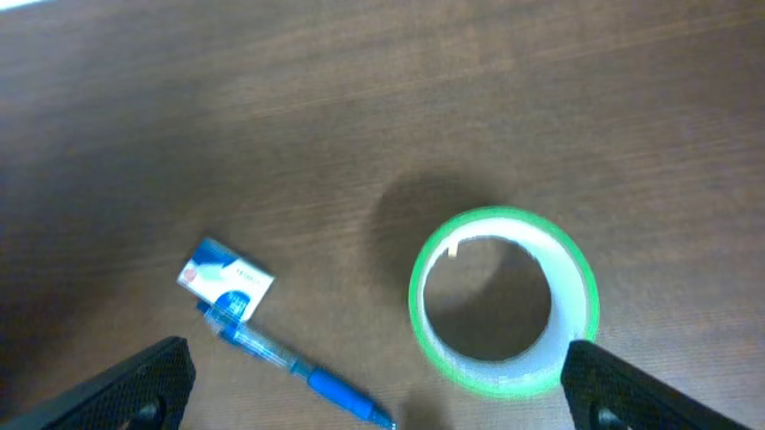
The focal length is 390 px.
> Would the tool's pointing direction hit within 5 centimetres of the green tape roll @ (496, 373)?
no
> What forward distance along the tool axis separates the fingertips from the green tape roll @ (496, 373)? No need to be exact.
About 3 inches along the axis.
